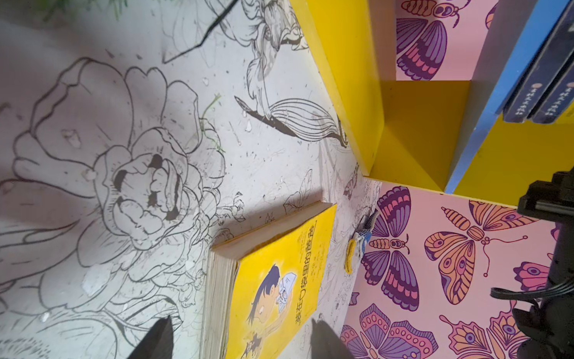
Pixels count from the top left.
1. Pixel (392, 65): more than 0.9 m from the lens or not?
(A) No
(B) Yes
(A) No
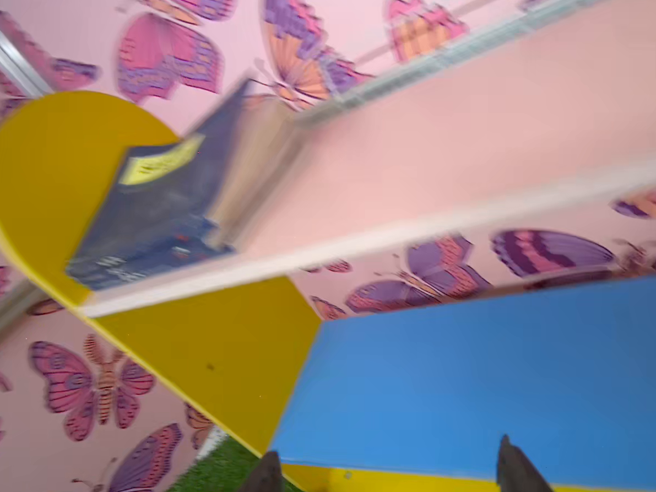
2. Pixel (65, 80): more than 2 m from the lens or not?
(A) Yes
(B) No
(B) No
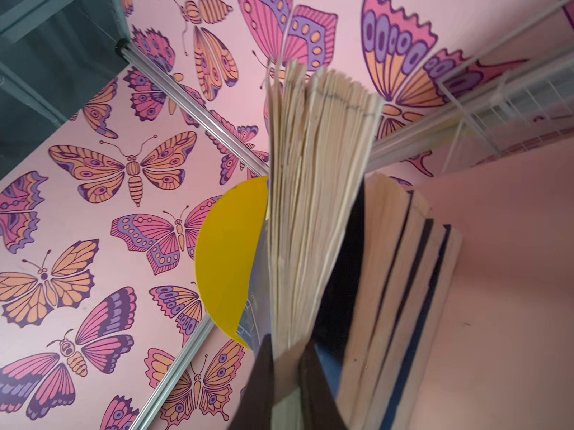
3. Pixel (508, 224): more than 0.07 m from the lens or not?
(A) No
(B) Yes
(B) Yes
